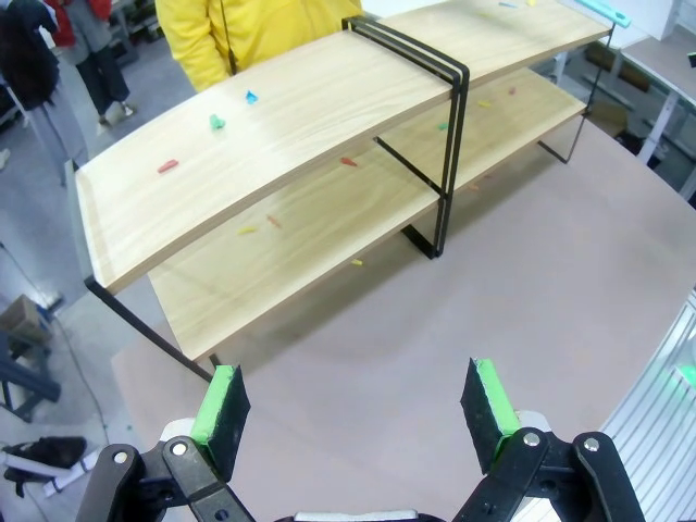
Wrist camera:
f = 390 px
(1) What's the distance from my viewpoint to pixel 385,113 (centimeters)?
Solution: 36.7
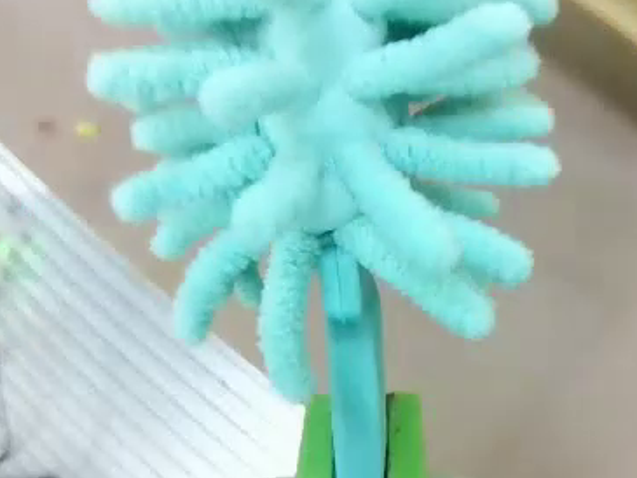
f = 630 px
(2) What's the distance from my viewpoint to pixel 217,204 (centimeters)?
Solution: 11.2
